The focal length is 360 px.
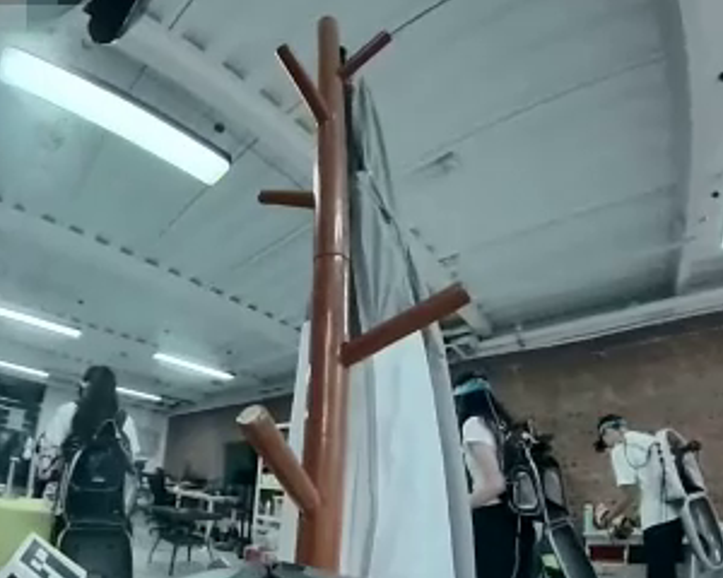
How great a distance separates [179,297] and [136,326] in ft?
3.744

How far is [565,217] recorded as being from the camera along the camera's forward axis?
274.8 centimetres

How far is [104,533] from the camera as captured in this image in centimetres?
105.4

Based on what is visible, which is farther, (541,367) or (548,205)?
(541,367)

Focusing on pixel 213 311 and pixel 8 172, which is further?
pixel 213 311

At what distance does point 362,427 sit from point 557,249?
3.279 meters

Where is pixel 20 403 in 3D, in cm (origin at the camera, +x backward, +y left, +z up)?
(-330.0, 444.0, -130.8)

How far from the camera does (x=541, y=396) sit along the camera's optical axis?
3541 mm

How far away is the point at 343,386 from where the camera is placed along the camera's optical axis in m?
0.255

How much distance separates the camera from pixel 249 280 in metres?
3.431

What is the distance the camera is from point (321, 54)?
0.486 m

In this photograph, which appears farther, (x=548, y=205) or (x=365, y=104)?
(x=548, y=205)

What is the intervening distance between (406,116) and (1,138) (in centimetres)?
251.5

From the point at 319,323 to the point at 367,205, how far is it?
164 mm

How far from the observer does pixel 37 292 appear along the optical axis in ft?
10.208

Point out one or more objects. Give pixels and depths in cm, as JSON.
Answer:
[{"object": "stand", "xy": [333, 287], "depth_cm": 29.3}]

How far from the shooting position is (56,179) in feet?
6.737

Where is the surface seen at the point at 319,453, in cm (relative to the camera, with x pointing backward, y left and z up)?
(-22.8, 2.6, -11.1)
